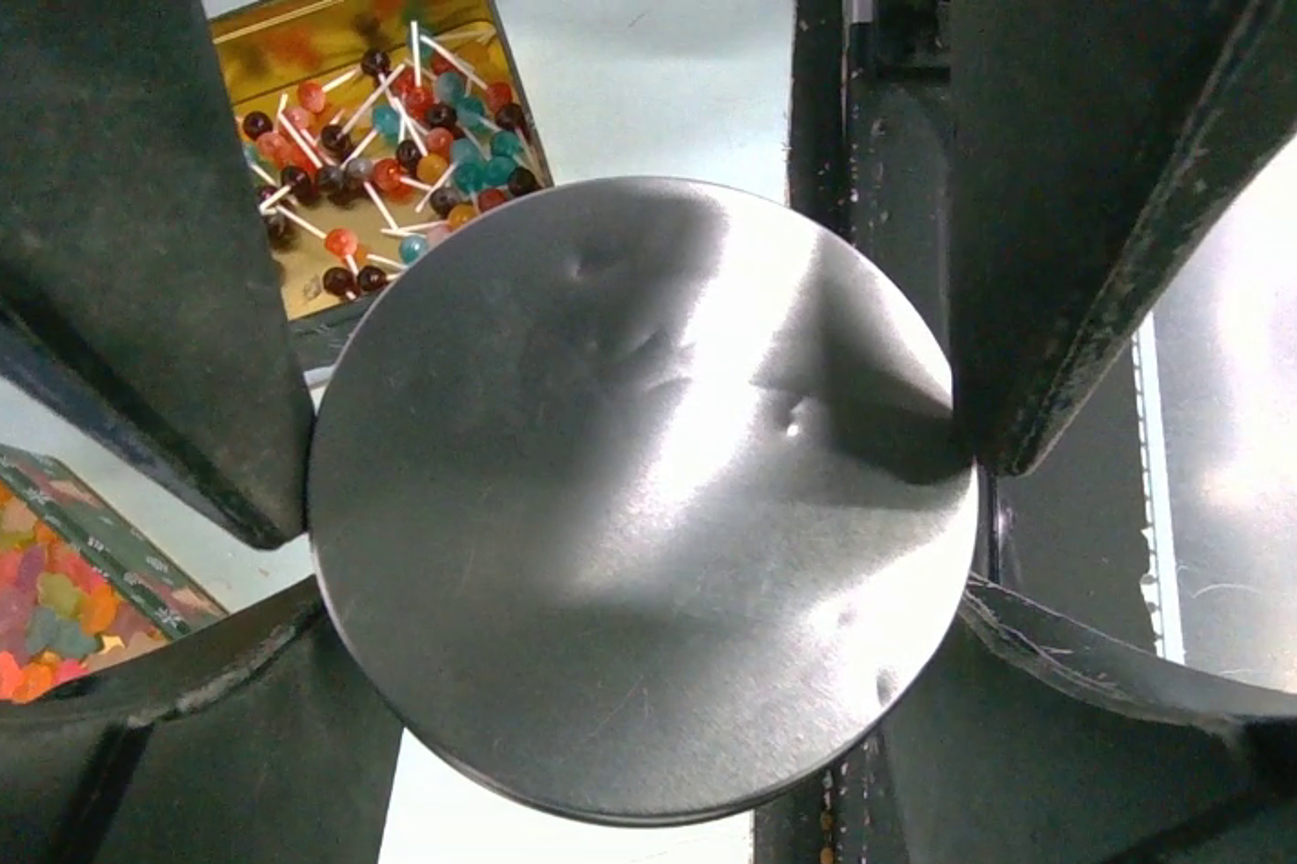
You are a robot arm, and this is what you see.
**Does a 40 millimetres opening suffice to grasp the round silver metal disc across its width?**
nope

**Give the depth of the round silver metal disc relative to the camera. Roughly is fine.**
That's 94 millimetres.

